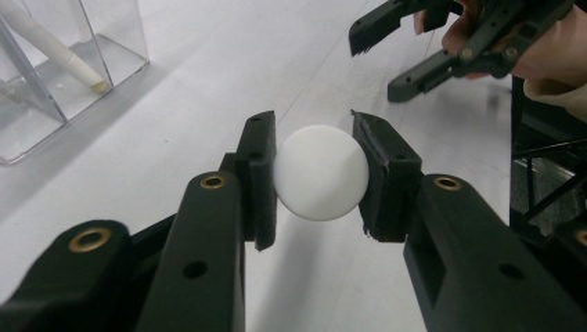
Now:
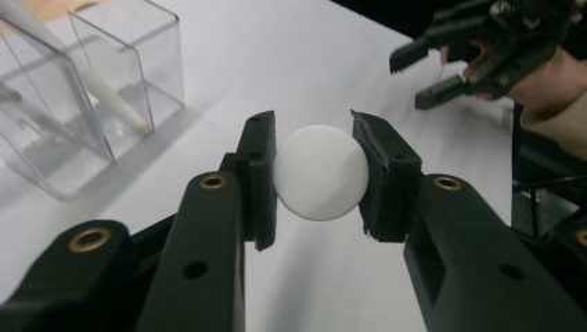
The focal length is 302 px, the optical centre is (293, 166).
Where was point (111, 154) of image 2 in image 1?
[62, 115]
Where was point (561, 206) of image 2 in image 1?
[556, 175]
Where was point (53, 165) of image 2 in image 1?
out of view
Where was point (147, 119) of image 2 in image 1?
[104, 77]
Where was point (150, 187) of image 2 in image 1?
[110, 150]
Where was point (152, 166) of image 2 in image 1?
[113, 128]
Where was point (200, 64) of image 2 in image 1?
[168, 18]
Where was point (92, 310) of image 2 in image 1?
on the gripper
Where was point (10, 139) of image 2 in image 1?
out of view
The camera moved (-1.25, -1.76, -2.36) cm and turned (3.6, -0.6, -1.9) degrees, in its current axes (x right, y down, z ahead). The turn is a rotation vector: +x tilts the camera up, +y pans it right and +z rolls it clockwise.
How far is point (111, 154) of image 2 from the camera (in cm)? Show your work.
In image 1: (62, 115)
Lens distortion: small
Without the rotation = (62, 115) rotated by (-3.6, 0.6, 1.9) degrees = (71, 127)
Shift in x = 71 - 111 = -40 px
Pixels from centre = 71 - 293 = -222 px
Depth = (focal length · move right - pixels from centre · move ahead) / shift = (302 · (-1.25) - (-222) · (-2.36)) / (-40) = (-377.5 - 523.92) / (-40) = -901.42 / (-40) = 22.5 cm
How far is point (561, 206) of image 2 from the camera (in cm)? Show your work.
In image 1: (556, 175)
Lens distortion: small
Without the rotation = (556, 175) rotated by (-3.6, 0.6, 1.9) degrees = (562, 203)
Shift in y = 203 - 206 = -3 px, too small to triangulate
Estimated depth ≈ 115.8 cm
